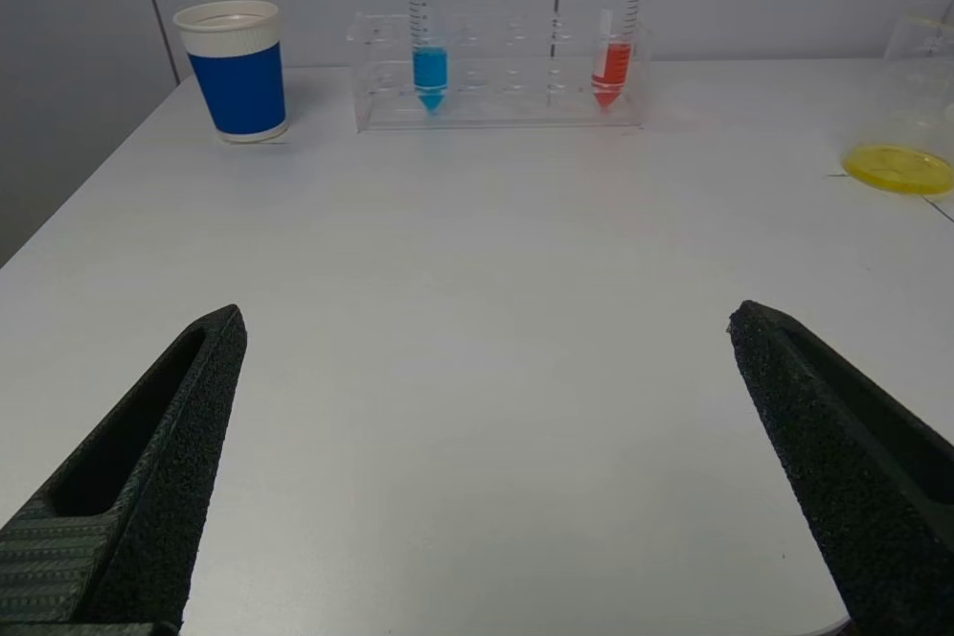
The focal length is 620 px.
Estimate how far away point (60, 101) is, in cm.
74.9
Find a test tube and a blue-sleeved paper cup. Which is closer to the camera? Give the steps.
Test tube: pixel (429, 54), depth: about 50.1 cm
Blue-sleeved paper cup: pixel (229, 30), depth: about 43.8 cm
Depths: 43.8 < 50.1
Closer: blue-sleeved paper cup
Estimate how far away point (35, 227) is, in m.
0.88
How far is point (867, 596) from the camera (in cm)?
8.0
